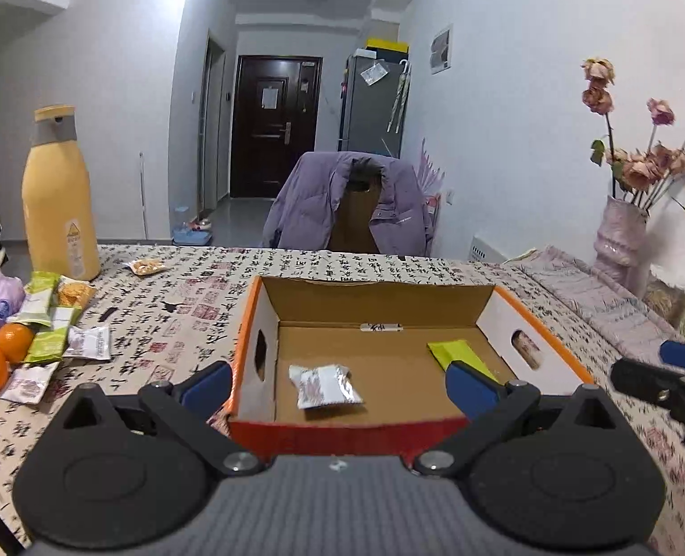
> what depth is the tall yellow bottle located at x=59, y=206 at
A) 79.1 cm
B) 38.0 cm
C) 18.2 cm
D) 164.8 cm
B)
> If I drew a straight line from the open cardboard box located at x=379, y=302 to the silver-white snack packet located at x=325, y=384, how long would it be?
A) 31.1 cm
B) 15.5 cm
B)
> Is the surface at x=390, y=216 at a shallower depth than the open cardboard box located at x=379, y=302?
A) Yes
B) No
B)
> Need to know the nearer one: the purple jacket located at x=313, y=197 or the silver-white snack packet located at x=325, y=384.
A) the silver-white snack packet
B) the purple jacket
A)
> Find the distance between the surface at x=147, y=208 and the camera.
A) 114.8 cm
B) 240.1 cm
B)
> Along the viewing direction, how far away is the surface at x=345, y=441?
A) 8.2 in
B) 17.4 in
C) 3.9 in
A)
